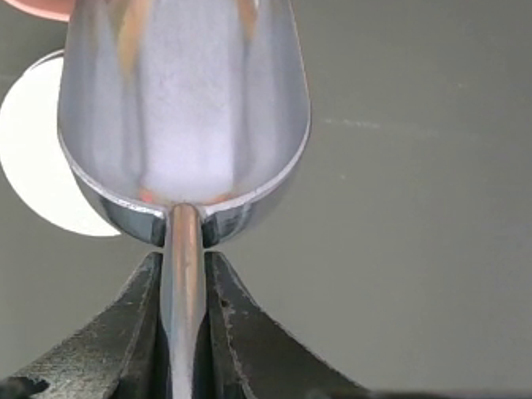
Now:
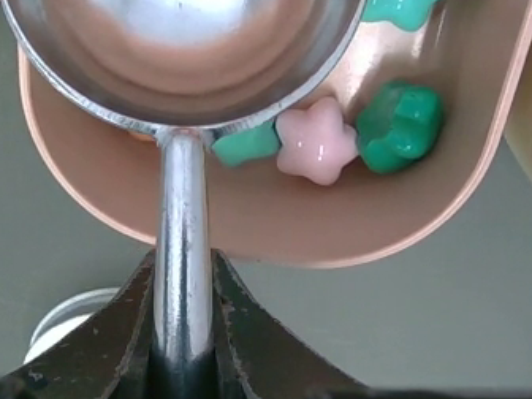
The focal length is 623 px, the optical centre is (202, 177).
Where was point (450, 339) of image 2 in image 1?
[338, 64]
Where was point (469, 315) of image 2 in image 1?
[349, 38]
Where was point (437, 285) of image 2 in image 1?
[320, 12]
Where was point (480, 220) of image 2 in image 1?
out of view
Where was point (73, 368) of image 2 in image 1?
on the gripper
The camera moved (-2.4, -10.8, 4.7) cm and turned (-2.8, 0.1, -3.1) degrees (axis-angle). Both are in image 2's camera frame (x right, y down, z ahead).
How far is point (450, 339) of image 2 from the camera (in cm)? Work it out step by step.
In image 1: (338, 64)
Lens distortion: small
Without the rotation = (338, 64) rotated by (2.8, -0.1, 3.1) degrees = (345, 40)
Disparity in y = 40 - 339 = -299 px
Pixels from centre = 40 - 177 = -137 px
Depth = (focal length * move down - pixels from centre * move ahead) / disparity = (623 * (-10.8) - (-137) * 4.7) / (-299) = (-6728.4 - (-643.9)) / (-299) = -6084.5 / (-299) = 20.3 cm
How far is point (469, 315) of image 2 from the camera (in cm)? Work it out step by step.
In image 1: (349, 38)
Lens distortion: small
Without the rotation = (349, 38) rotated by (2.8, -0.1, 3.1) degrees = (358, 14)
Disparity in y = 14 - 315 = -301 px
Pixels from centre = 14 - 177 = -163 px
Depth = (focal length * move down - pixels from centre * move ahead) / disparity = (623 * (-10.8) - (-163) * 4.7) / (-301) = (-6728.4 - (-766.1)) / (-301) = -5962.3 / (-301) = 19.8 cm
